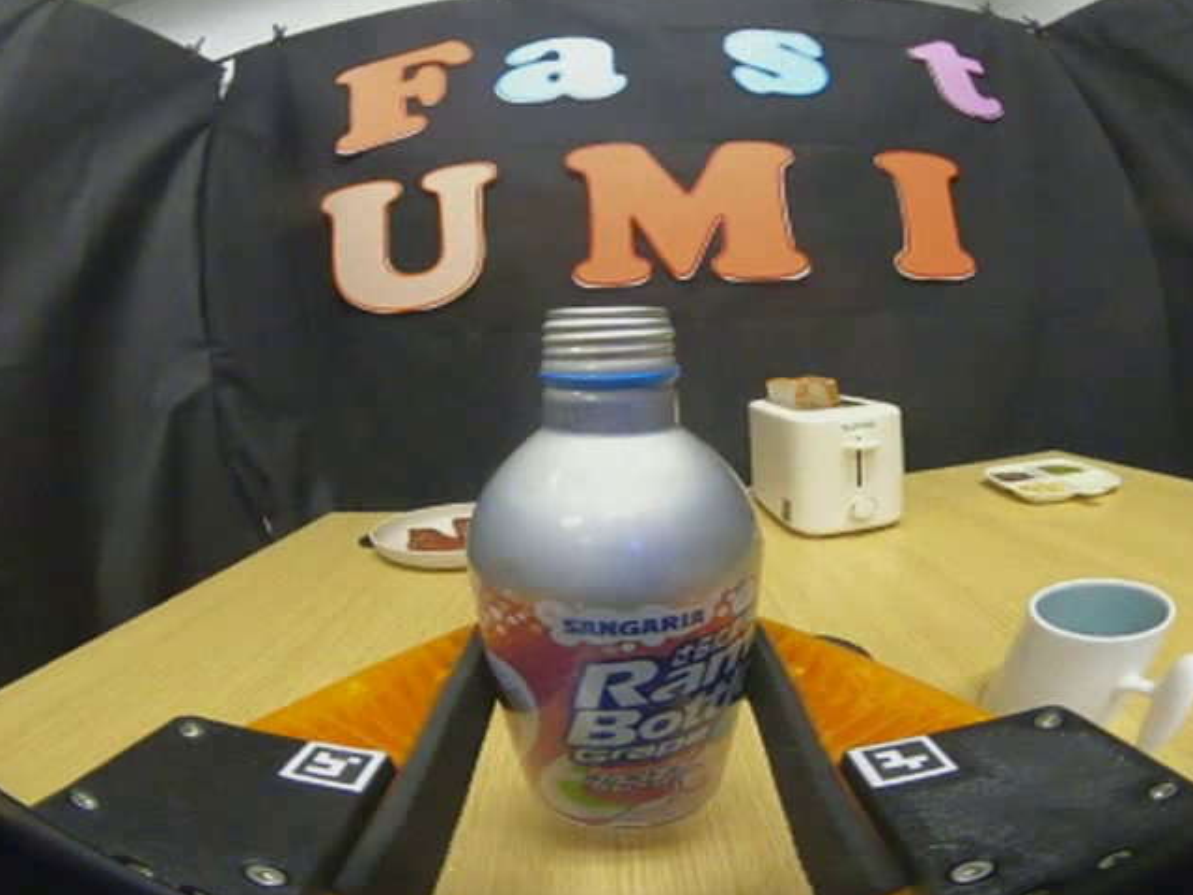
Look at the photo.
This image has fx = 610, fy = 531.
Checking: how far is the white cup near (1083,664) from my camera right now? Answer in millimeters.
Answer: 178 millimeters.
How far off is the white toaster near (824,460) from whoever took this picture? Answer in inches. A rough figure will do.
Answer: 23 inches.
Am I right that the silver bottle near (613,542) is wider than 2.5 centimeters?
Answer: Yes.
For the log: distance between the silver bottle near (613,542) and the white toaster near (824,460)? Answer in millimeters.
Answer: 531 millimeters.
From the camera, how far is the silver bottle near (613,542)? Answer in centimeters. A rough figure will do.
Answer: 10 centimeters.
